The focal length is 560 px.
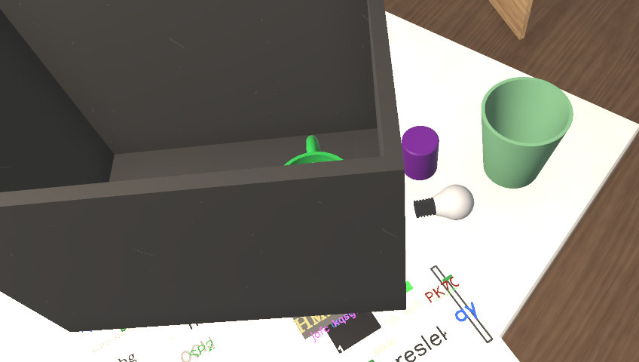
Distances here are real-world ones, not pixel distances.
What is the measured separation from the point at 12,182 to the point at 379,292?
11.58 inches

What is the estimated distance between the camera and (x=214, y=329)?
0.489 meters

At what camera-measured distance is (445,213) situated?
0.497 metres

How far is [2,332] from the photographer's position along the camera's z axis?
0.516m

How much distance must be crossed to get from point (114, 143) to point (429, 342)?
0.371 m

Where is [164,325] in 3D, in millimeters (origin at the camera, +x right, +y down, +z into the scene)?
(-136, 127, 496)

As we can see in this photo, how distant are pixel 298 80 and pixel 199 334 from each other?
0.241 meters

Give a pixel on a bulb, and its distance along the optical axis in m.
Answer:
(447, 204), 0.493 m

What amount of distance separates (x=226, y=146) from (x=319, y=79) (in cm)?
13.7

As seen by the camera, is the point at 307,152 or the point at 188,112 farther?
the point at 188,112

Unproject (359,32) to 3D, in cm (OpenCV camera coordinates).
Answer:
(3.3, -12.2, 46.3)

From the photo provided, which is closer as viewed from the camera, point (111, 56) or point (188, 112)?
point (111, 56)

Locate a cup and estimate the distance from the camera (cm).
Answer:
(521, 122), 51.9 cm

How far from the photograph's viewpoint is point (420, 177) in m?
0.535

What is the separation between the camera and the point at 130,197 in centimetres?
30.8

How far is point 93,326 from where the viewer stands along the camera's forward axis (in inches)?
19.49

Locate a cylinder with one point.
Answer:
[420, 152]

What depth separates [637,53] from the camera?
150.7 cm

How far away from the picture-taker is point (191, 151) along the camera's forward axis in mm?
592

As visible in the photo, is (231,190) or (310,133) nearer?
(231,190)
